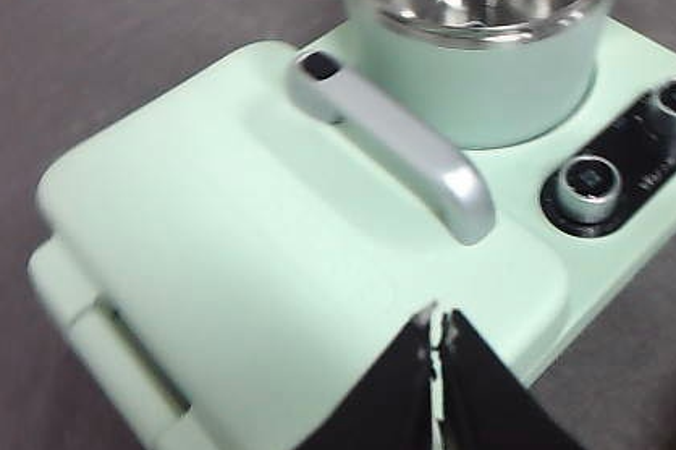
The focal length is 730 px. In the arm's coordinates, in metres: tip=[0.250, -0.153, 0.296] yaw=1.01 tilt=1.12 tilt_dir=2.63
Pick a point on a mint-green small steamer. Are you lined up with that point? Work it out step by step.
Mint-green small steamer: pixel (474, 68)
Where the gripper would land, going straight down: below the image
Offset right in the image ≈ 0.006 m
Offset up in the image ≈ 0.225 m
Image right, in the arm's axes = (cos(yaw), sin(yaw)) = (cos(1.01), sin(1.01)) = (0.532, 0.847)
Image up, in the arm's axes = (-sin(yaw), cos(yaw)) = (-0.847, 0.532)
Move = offset right × image right + offset up × image up = 0.006 × (0.532, 0.847) + 0.225 × (-0.847, 0.532) = (-0.187, 0.125) m
New position = tip + move = (0.250, -0.153) + (-0.187, 0.125) = (0.063, -0.028) m
Length of the move = √((-0.187)² + 0.125²) = 0.225 m
Lined up (within 0.02 m)? 0.225 ≥ 0.02, so no
